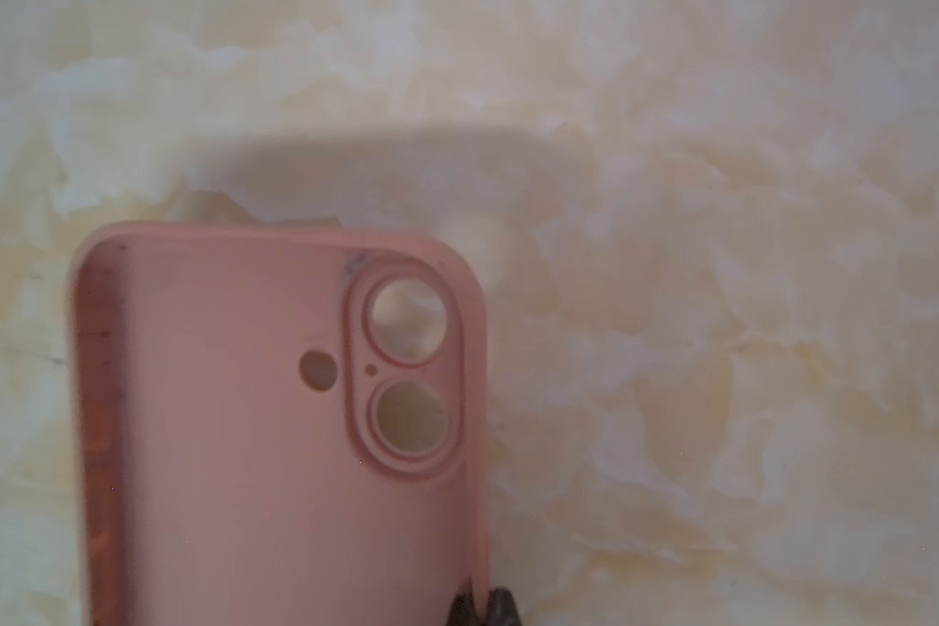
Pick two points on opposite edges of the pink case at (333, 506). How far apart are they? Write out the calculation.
Real size: about 8.2 cm
Opposite edges: (84, 510), (480, 504)
Size in pixels = sqrt((480 - 84)^2 + (510 - 504)^2) = 396 px
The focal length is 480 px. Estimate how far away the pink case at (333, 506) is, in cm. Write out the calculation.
Distance = focal length * real size / size in pixels = 480 * 8.2 / 396 = 9.9 cm
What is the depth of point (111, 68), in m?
0.104
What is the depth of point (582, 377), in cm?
10.4
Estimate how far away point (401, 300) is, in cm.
10.3
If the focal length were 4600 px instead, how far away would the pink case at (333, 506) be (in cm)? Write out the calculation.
Distance = focal length * real size / size in pixels = 4600 * 8.2 / 396 = 95.3 cm
